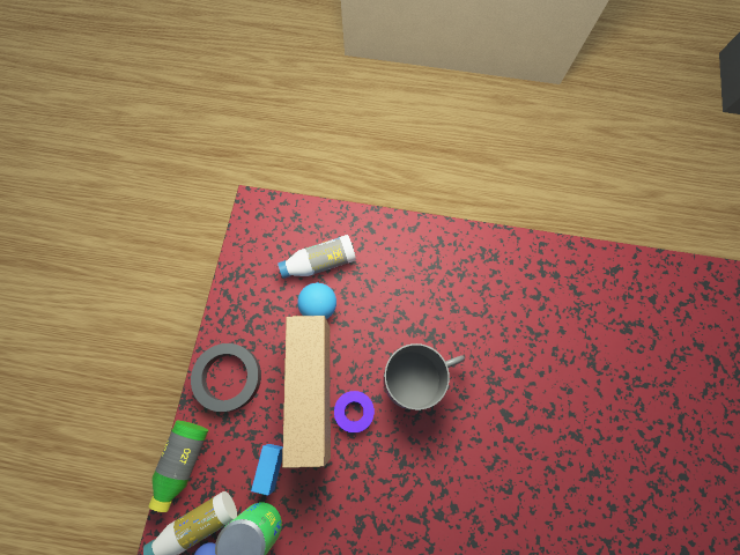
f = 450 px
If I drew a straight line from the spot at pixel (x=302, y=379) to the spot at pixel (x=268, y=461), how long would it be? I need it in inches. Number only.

5.7

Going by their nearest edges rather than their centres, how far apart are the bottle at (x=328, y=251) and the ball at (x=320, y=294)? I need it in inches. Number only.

0.8

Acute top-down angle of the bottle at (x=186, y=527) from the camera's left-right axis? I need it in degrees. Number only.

30

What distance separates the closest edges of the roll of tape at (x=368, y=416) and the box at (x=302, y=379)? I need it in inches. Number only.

0.3

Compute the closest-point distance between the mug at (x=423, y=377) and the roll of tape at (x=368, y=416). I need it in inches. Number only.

1.1

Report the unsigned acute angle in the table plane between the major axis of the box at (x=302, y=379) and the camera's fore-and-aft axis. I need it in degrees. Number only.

1

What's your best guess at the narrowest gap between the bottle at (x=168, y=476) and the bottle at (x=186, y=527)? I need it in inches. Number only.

0.7

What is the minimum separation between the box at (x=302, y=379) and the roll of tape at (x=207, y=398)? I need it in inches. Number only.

2.3

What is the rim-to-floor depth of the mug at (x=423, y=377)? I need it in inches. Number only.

3.5

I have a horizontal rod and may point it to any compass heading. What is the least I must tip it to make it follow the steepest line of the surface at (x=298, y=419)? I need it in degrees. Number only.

0

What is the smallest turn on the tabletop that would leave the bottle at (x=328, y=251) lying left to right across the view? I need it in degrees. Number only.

19

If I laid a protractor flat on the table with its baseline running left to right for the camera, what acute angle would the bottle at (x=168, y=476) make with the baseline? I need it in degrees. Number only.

72

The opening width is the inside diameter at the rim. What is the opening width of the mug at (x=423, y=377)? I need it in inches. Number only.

3.7

